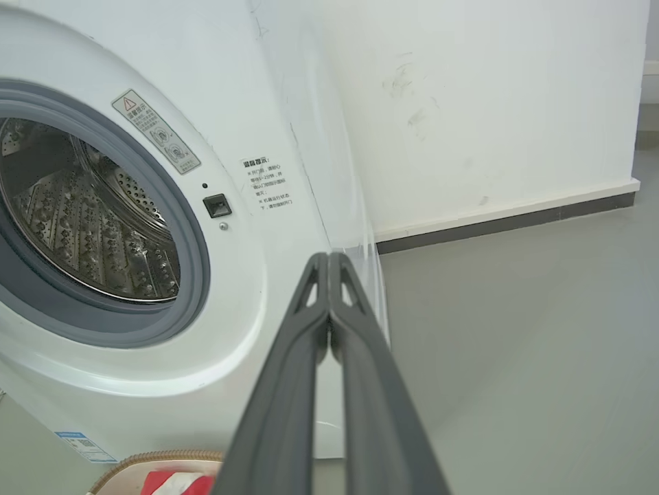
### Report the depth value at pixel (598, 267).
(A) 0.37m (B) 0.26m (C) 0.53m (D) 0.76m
D

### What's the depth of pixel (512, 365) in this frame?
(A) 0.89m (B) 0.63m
B

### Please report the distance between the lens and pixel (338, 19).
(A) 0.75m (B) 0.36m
A

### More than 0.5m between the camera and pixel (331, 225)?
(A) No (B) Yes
A

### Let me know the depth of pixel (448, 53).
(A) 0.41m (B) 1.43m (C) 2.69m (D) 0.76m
D

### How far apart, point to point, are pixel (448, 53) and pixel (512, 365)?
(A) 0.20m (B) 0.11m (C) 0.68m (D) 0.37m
C

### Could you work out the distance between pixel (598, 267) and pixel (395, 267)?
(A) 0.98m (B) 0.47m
B

